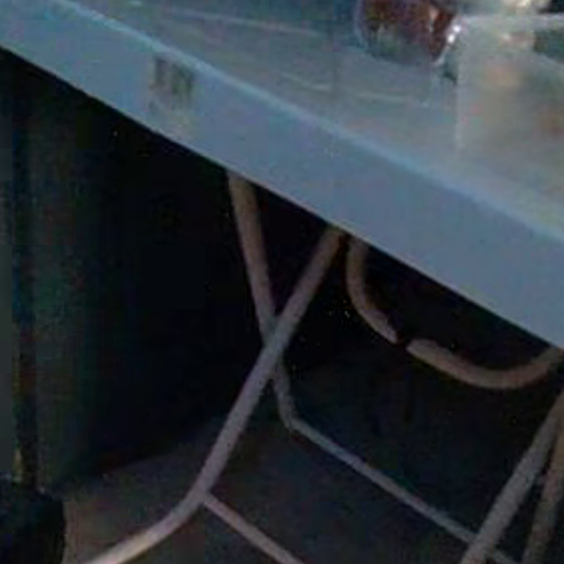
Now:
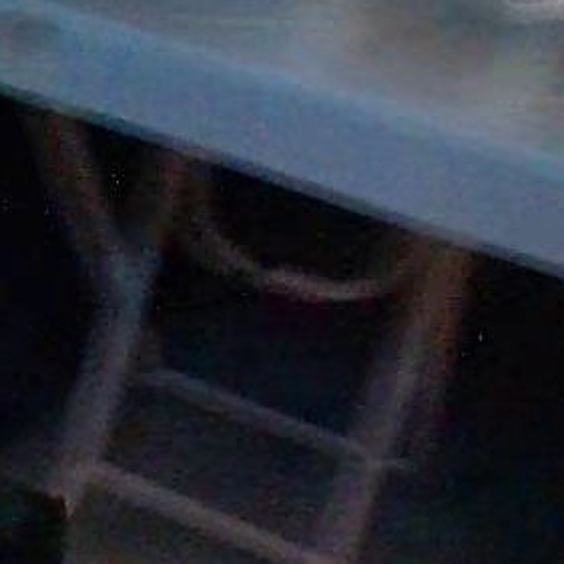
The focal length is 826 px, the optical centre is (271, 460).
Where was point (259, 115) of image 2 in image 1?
[380, 195]
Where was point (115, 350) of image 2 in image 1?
[247, 391]
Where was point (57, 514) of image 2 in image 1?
on the gripper
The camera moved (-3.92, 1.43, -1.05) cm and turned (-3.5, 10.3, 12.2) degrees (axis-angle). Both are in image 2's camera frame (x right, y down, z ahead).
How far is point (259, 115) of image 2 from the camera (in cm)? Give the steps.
Match in image 1: (380, 195)
Lens distortion: small
Corrected for the turn = (380, 195) rotated by (3.5, -10.3, -12.2) degrees = (168, 137)
Parallax in x = 168 − 259 = -91 px
Pixels from centre = 168 − 271 = -103 px
Depth = (focal length × move right − pixels from centre × move ahead) ÷ parallax = (826 × (-3.92) − (-103) × (-1.05)) ÷ (-91) = (-3237.92 − 108.15) ÷ (-91) = -3346.07 ÷ (-91) = 36.8 cm
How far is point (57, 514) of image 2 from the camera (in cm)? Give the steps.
Match in image 1: it moves with the camera, so can't triangulate
Estimated depth ≈ 9.7 cm
